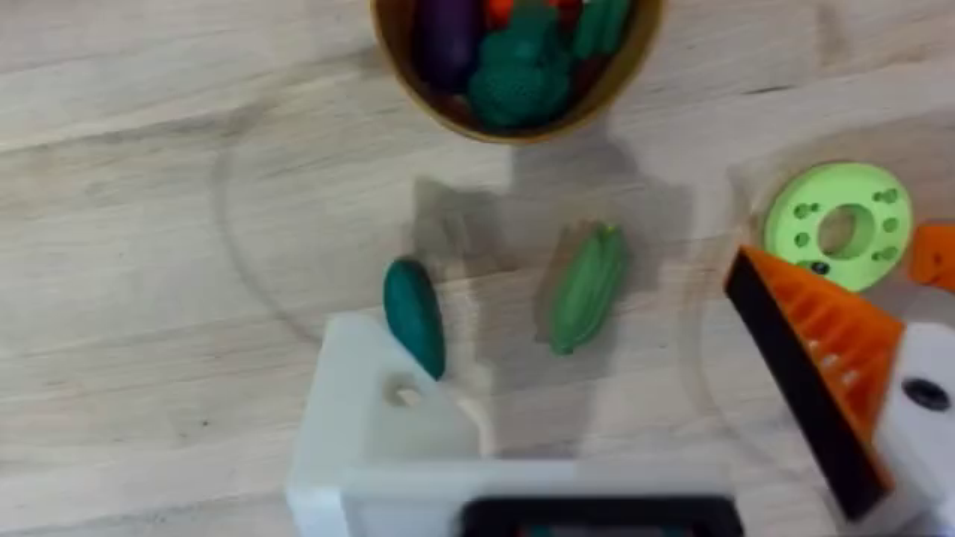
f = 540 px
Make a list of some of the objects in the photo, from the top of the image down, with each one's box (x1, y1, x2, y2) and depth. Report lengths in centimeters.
1. brown bowl: [370, 0, 666, 145]; 28.3 cm
2. purple toy eggplant: [412, 0, 483, 92]; 30.5 cm
3. dark green toy cucumber: [551, 225, 627, 355]; 35.4 cm
4. dark green toy cucumber: [383, 258, 446, 380]; 35.8 cm

